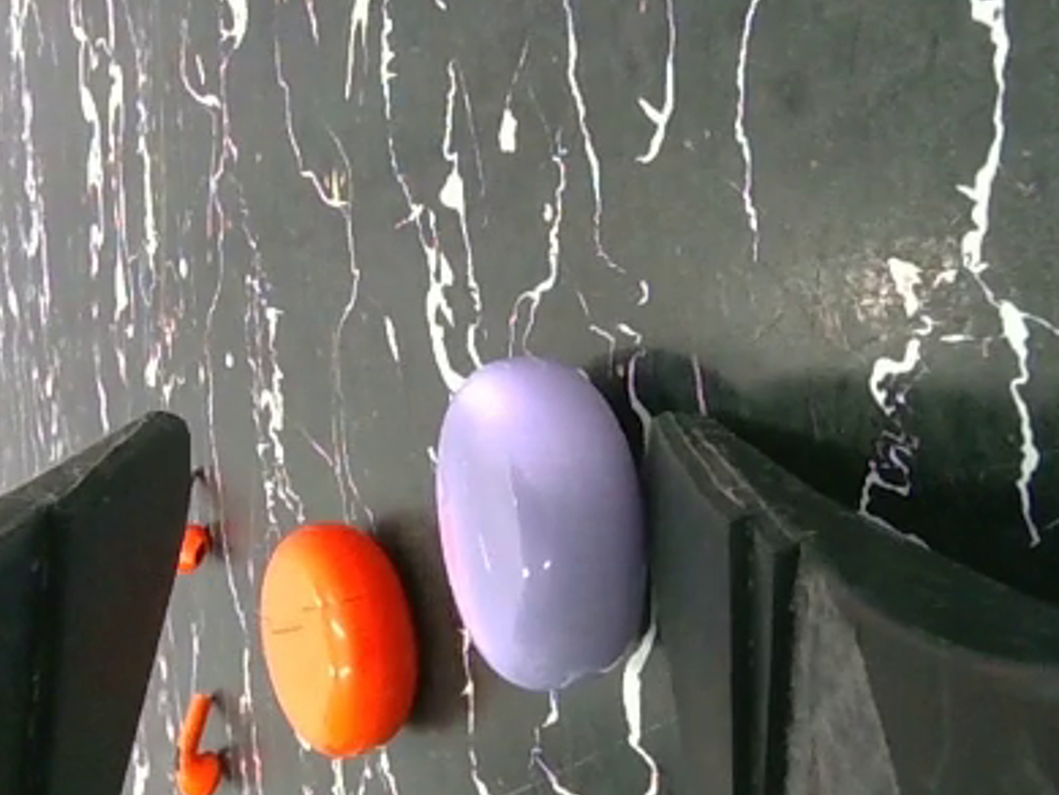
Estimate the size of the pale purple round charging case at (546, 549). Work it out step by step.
Real span ≈ 4.6 cm
Edge pixels: (515, 361), (568, 681)
Span in pixels = √((568 - 515)² + (681 - 361)²) = 324 px
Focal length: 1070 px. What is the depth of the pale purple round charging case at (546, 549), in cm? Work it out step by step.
Depth = focal length · real span / span in pixels = 1070 · 4.6 / 324 = 15.2 cm
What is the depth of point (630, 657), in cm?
16.7
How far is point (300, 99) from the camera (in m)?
0.263
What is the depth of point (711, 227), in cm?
14.8
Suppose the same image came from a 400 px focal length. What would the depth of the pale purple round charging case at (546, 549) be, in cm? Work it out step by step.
Depth = focal length · real span / span in pixels = 400 · 4.6 / 324 = 5.7 cm
